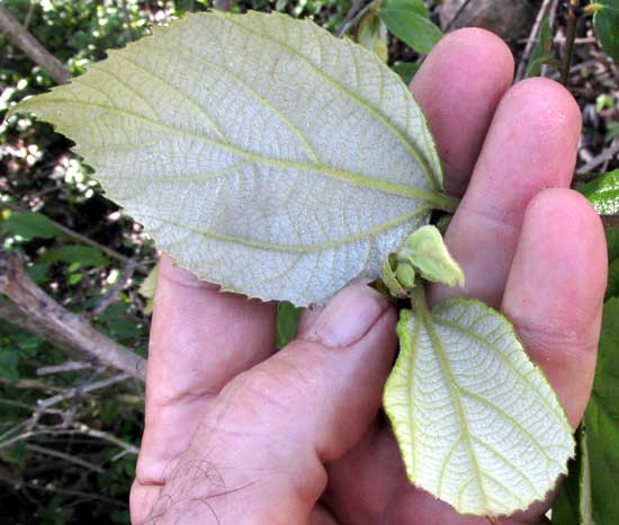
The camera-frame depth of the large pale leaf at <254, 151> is 265 millimetres.
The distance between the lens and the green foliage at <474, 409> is 236 millimetres.
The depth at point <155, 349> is 299 millimetres.
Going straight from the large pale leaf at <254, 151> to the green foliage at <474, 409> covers 84 millimetres.
